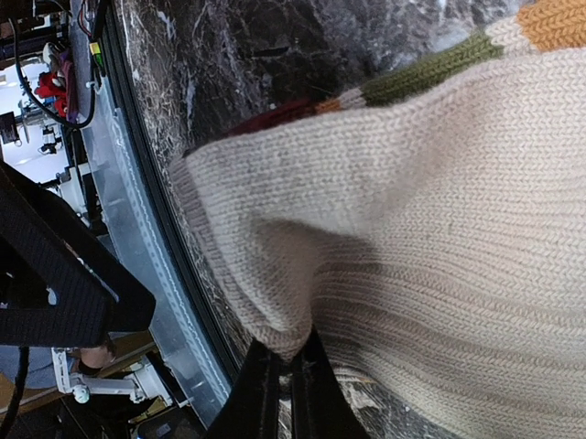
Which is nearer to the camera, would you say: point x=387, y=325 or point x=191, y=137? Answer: Point x=387, y=325.
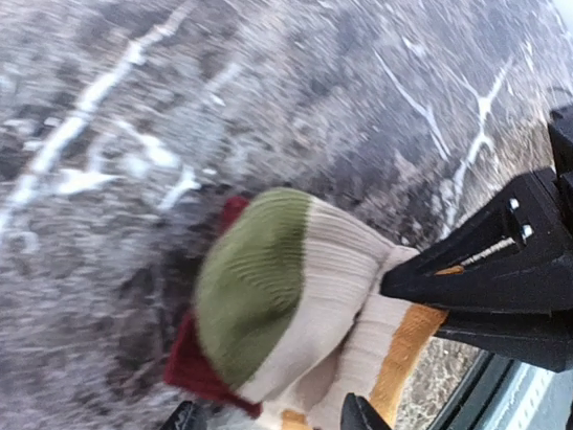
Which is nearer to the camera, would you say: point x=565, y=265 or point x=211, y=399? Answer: Point x=565, y=265.
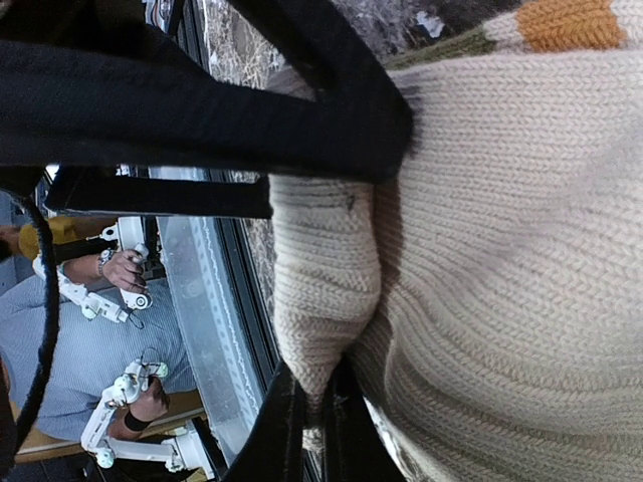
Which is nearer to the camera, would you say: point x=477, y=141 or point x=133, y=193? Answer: Point x=477, y=141.
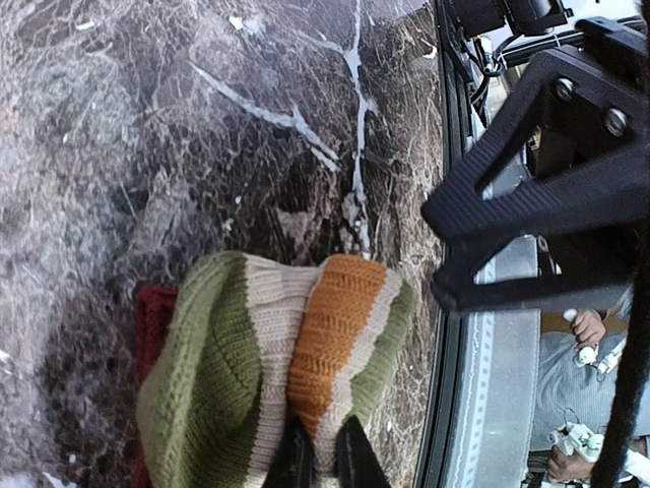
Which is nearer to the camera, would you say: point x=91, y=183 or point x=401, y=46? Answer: Point x=91, y=183.
